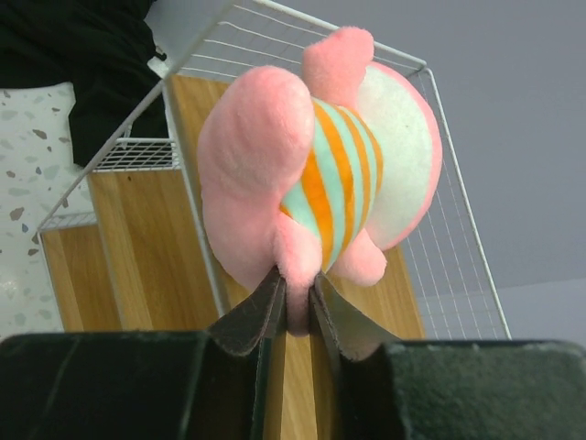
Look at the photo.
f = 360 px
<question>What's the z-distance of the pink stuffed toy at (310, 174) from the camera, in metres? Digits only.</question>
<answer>0.138</answer>
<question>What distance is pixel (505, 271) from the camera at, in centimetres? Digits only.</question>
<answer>71.5</answer>
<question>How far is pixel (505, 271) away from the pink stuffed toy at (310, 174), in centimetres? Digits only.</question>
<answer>71.5</answer>
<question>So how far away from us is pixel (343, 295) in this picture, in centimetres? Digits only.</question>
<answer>10.3</answer>
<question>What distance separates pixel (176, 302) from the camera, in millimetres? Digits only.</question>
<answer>342</answer>
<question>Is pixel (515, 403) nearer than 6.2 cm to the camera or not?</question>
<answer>Yes.</answer>
